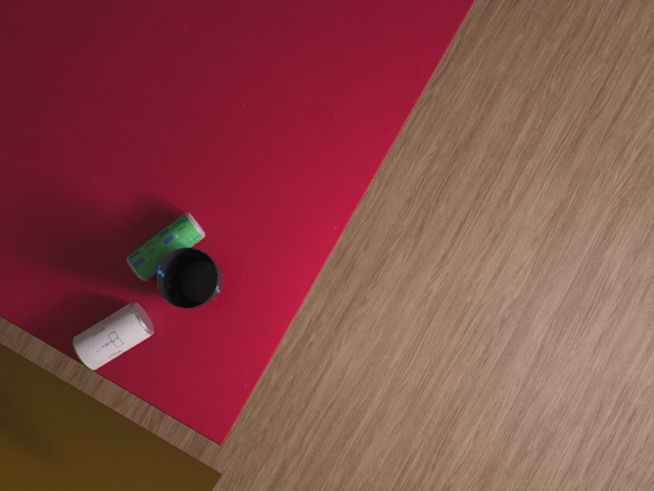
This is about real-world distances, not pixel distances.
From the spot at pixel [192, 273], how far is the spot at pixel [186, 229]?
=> 3.4 inches
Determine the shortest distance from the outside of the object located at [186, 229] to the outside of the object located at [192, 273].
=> 0.5 inches
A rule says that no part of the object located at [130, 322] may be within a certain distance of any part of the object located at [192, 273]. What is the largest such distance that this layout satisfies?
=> 2.5 inches
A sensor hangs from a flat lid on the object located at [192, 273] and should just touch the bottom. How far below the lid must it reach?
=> 4.7 inches
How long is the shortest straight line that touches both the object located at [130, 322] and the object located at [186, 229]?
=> 1.5 inches
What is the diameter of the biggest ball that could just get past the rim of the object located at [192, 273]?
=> 3.7 inches
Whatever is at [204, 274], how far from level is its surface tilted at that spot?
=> 0 degrees
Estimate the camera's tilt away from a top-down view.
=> 6 degrees
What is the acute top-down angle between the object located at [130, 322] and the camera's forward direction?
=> 60 degrees
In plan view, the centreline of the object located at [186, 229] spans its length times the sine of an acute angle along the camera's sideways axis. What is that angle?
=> 54 degrees
